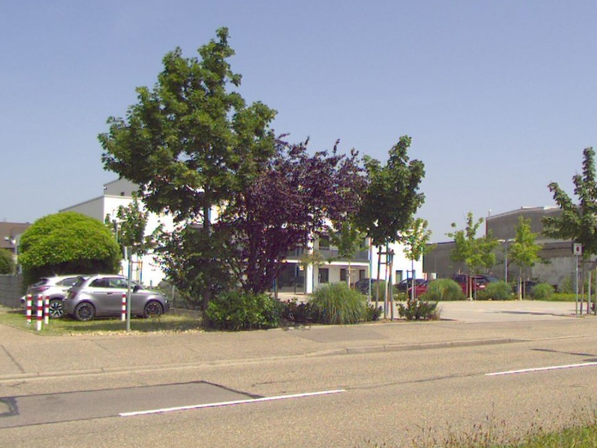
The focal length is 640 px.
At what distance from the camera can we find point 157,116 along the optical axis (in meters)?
15.1

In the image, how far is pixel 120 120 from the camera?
1543 cm

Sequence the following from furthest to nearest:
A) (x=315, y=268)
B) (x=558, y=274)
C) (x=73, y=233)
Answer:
(x=315, y=268) → (x=558, y=274) → (x=73, y=233)

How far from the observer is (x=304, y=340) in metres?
13.7

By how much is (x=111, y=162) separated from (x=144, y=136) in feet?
5.44

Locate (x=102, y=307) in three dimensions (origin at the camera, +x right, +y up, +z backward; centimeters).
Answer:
(-654, -268, -2104)

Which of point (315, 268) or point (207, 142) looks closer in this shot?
point (207, 142)

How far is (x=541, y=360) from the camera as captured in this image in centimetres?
1171

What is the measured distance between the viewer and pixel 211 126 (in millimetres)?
14384

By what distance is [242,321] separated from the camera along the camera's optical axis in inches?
605

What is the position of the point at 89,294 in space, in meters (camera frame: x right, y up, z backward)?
(-6.93, -2.25, -20.91)

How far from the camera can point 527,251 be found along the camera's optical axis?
43387mm

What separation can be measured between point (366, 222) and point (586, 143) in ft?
34.2

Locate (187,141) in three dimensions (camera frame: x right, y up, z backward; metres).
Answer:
(-2.58, 1.83, -14.82)

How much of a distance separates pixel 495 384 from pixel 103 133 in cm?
1123

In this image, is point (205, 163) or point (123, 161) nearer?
point (205, 163)

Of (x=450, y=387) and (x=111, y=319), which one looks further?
(x=111, y=319)

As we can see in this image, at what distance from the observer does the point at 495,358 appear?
11808 mm

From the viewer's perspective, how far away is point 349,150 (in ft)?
49.6

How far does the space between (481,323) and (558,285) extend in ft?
108

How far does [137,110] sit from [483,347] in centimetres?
935

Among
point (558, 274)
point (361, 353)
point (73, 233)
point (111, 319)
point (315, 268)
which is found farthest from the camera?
point (315, 268)

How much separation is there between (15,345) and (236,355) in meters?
4.13
